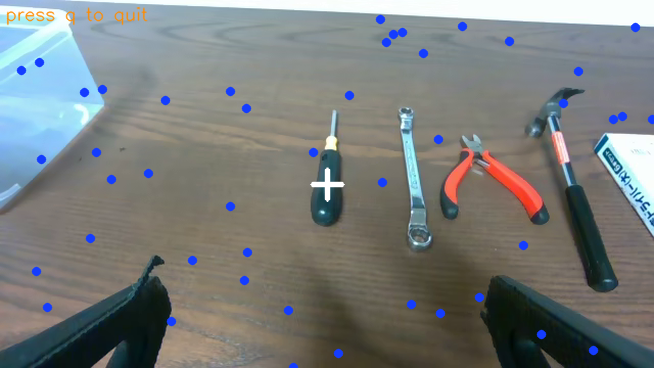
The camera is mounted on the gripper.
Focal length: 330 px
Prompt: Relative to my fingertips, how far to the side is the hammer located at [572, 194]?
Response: 7.7 in to the right.

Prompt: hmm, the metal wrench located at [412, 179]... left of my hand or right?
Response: Right.

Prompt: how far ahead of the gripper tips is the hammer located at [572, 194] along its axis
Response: Approximately 6.4 in.

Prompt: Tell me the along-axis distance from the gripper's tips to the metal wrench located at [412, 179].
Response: Approximately 7.6 in.

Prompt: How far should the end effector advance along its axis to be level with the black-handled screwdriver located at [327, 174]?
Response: Approximately 7.3 in.

